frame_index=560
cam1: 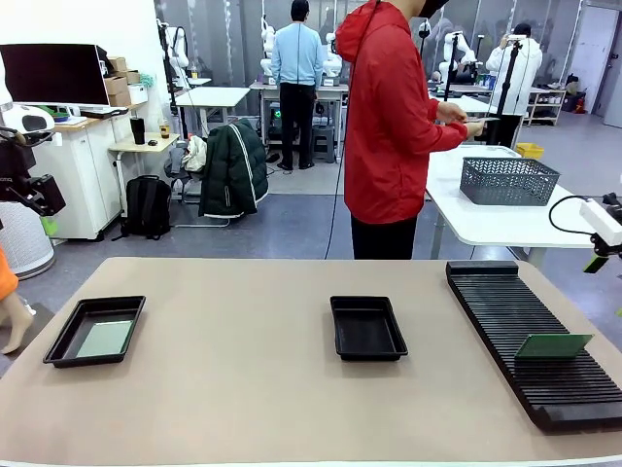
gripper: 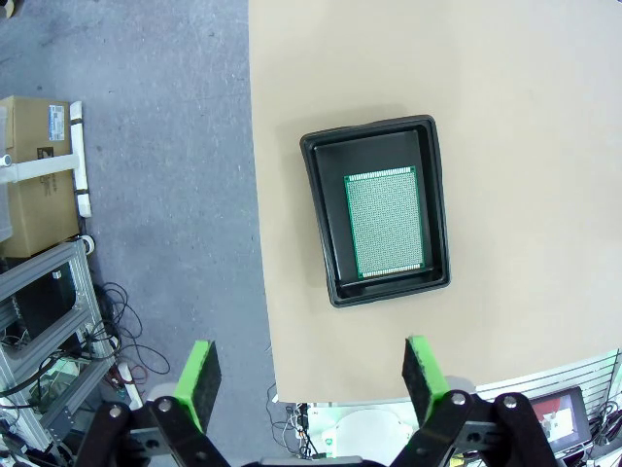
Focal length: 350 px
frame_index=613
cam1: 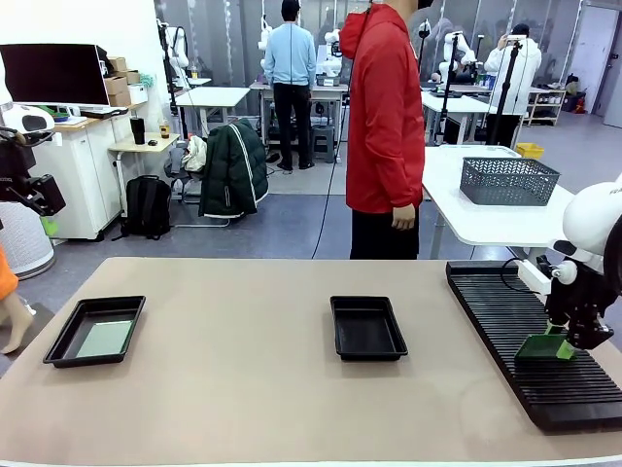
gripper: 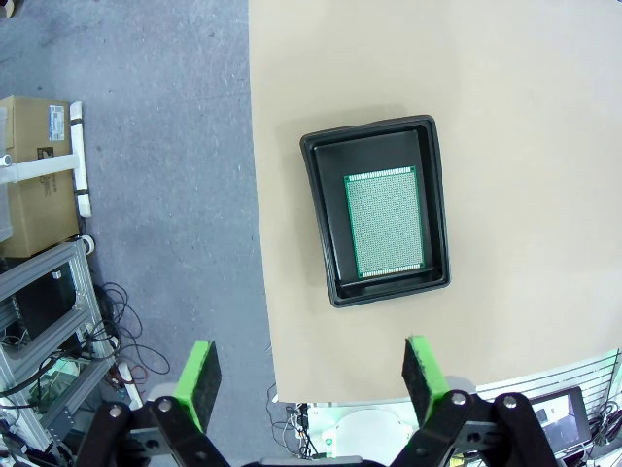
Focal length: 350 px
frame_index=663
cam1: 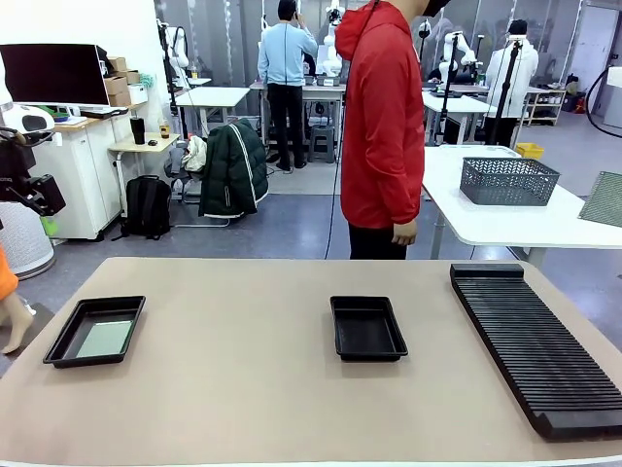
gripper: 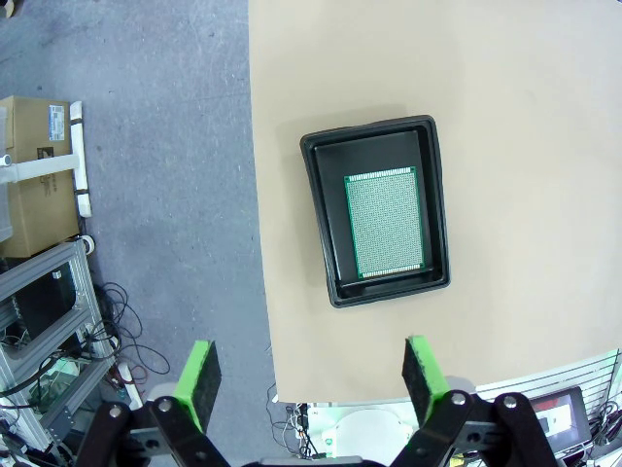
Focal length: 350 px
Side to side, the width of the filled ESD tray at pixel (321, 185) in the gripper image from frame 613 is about 13.3 cm.
